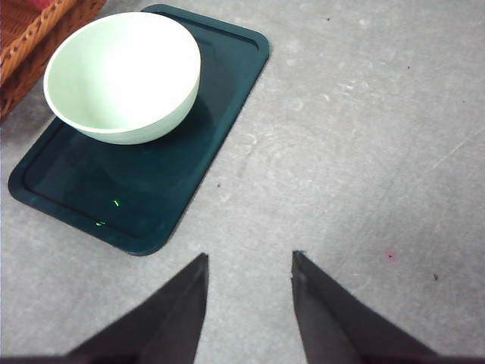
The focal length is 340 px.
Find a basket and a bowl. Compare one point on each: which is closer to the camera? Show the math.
Basket: pixel (32, 32), depth ≈ 30.6 cm
Bowl: pixel (122, 79), depth ≈ 34.3 cm
Compare the depths: 30.6 < 34.3
Closer: basket
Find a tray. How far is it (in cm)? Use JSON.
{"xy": [125, 195], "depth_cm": 31.0}
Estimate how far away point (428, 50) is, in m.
0.37
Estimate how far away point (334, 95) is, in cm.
35.2
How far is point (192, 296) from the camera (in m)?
0.10
